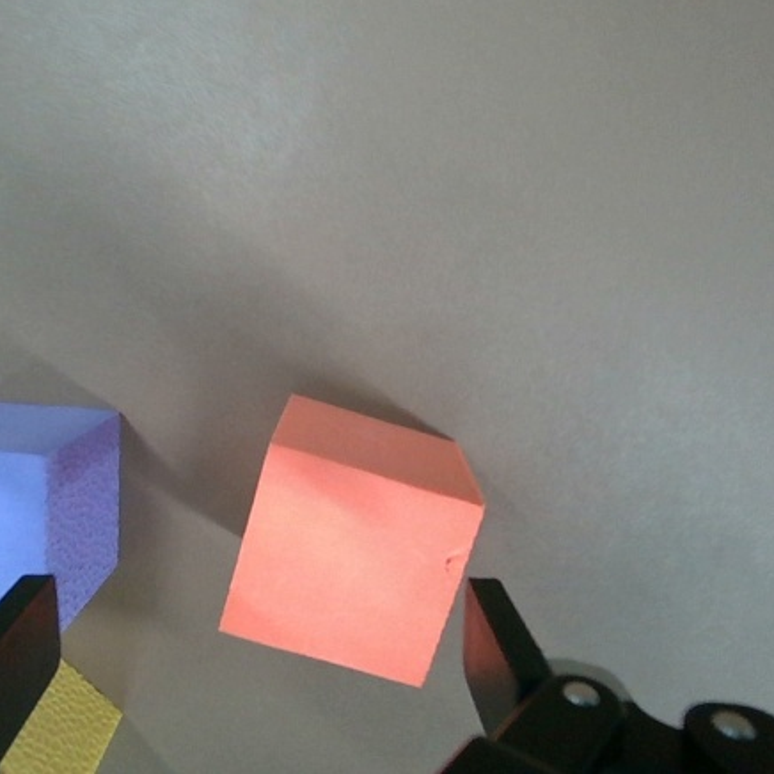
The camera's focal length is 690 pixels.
**Question:** Which of the orange block at pixel (x=366, y=512) or the yellow block at pixel (x=71, y=725) leaves more empty space between itself and the top of the image?
**Answer:** The yellow block.

**Question:** If the column index for the orange block at pixel (x=366, y=512) were accidentally copied from the yellow block at pixel (x=71, y=725), would it be too small or too large, with columns numbered left to right?
**Answer:** Too small.

**Question:** If a tape measure were stretched from the yellow block at pixel (x=71, y=725) to the orange block at pixel (x=366, y=512), which way would it unroll in the image, right or left?
**Answer:** Right.

